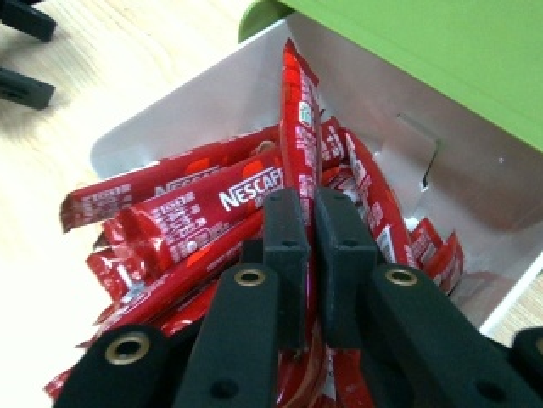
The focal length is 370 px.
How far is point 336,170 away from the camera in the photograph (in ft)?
0.64

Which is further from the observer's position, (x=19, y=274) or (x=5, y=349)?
(x=19, y=274)

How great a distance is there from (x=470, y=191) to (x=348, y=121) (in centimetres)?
7.3

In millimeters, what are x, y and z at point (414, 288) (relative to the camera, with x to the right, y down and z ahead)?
(27, 16, 68)

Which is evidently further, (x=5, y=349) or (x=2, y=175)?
(x=2, y=175)

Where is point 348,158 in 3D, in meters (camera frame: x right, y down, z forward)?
(0.041, -0.024, 0.195)

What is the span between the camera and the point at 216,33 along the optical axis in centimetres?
35.8

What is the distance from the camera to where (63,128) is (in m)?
0.30

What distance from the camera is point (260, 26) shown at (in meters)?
0.16

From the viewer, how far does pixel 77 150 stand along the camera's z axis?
0.938 ft

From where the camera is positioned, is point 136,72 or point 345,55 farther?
point 136,72

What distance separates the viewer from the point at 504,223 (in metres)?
0.17

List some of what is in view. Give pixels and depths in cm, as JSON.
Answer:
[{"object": "green box", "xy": [486, 58], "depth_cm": 13.2}, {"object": "red sachet", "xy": [299, 128], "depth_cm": 13.5}]

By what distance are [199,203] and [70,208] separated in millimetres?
49

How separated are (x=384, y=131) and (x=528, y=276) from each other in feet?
0.40

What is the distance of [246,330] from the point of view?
0.06m

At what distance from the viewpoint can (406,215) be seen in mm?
225

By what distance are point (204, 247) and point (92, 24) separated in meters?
0.34
